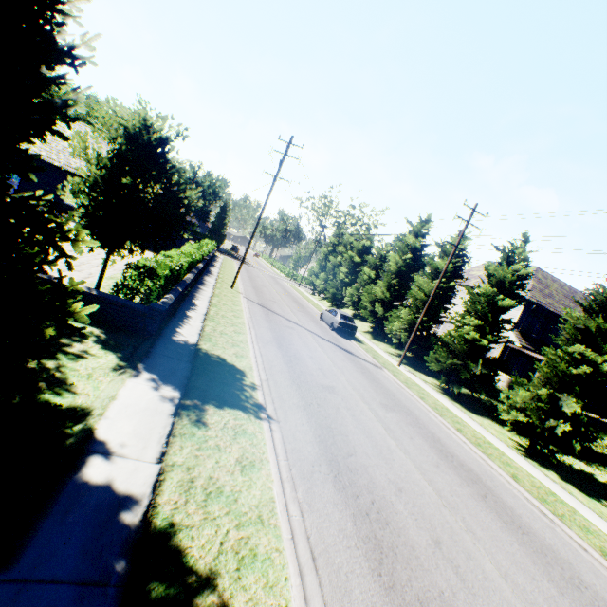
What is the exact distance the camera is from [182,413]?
628 centimetres

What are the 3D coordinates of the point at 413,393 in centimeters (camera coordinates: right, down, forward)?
(577, 468, 1584)

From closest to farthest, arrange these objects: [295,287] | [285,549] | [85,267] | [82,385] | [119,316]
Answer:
[285,549], [82,385], [119,316], [85,267], [295,287]

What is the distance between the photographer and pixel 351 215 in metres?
65.1

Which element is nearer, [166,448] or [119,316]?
[166,448]

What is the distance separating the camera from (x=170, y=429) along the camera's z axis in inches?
225

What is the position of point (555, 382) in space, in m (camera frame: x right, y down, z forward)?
(11.28, 3.55, 13.59)

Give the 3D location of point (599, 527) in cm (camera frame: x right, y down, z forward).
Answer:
(919, 696, 941)

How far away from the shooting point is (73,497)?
3809 millimetres

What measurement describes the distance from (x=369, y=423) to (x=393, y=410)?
8.80ft

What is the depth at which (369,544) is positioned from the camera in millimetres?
5168

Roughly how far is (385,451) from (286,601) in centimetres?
554

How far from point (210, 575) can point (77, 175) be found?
30.0m

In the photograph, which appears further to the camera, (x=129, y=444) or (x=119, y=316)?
(x=119, y=316)

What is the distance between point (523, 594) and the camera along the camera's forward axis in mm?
5527

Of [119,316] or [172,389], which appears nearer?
[172,389]

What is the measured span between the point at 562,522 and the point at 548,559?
2.66 meters

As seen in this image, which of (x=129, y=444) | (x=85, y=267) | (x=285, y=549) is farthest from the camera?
(x=85, y=267)

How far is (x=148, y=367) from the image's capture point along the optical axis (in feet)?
24.5

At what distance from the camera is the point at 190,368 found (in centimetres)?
832

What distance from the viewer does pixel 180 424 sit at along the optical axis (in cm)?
595

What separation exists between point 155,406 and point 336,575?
4.32 metres

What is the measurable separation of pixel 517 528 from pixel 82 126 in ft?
129
